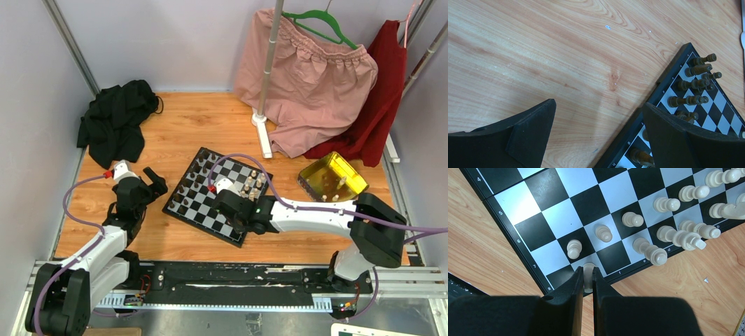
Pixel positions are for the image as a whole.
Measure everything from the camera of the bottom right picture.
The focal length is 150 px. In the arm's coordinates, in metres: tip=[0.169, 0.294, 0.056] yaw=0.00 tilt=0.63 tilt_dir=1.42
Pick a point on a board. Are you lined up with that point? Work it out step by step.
Board: at (536, 206)
Spot straight below the gripper: (587, 263)
Gap right in the picture ≈ -0.051 m
Gap up in the picture ≈ 0.062 m
Picture right, in the arm's axes = (cos(yaw), sin(yaw)) = (cos(0.00), sin(0.00)) = (1.000, 0.000)
Picture up, in the arm's axes = (-sin(yaw), cos(yaw)) = (0.000, 1.000)
Move = gap right × picture right + gap up × picture up = -0.051 × (1.000, 0.000) + 0.062 × (0.000, 1.000) = (-0.051, 0.062) m
Target = tip + move = (0.169, 0.294) + (-0.051, 0.062) = (0.118, 0.356) m
Length of the move = √((-0.051)² + 0.062²) = 0.080 m
Lined up (within 0.02 m)? 0.080 ≥ 0.02, so no
